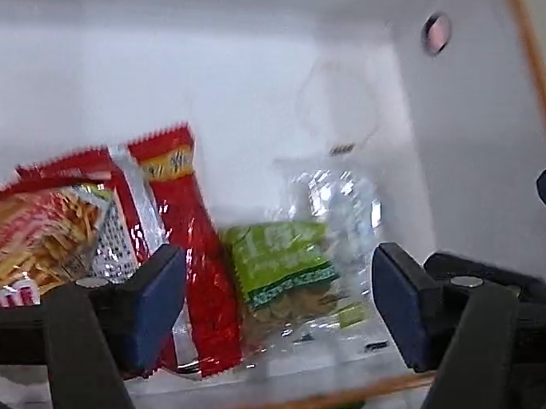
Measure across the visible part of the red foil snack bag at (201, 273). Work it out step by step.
Real span ≈ 12.0 cm
Endpoints: (157, 134), (232, 366)
Span in pixels = √((232 - 157)² + (366 - 134)²) = 244 px
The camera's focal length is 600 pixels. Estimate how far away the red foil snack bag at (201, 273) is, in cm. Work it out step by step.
Depth = focal length · real span / span in pixels = 600 · 12.0 / 244 = 29.5 cm
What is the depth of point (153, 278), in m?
0.119
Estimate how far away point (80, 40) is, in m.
0.307
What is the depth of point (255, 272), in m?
0.264
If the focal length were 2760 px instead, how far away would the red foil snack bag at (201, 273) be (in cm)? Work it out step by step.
Depth = focal length · real span / span in pixels = 2760 · 12.0 / 244 = 135.7 cm
